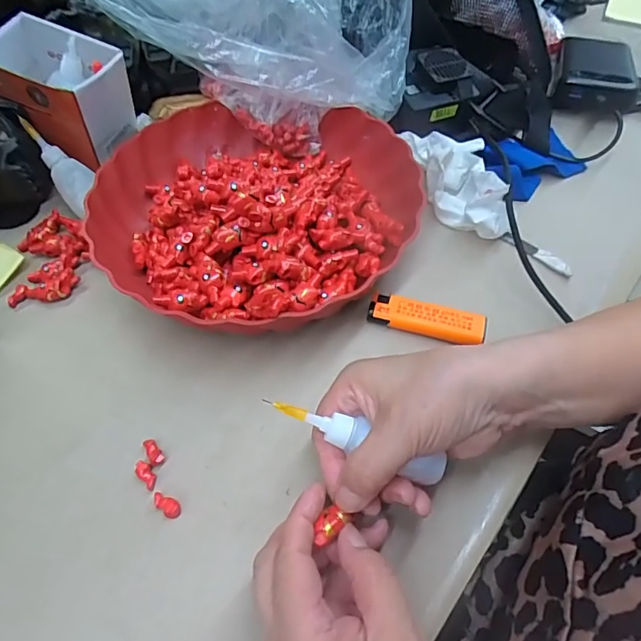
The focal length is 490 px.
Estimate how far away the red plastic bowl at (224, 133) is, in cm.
38.2
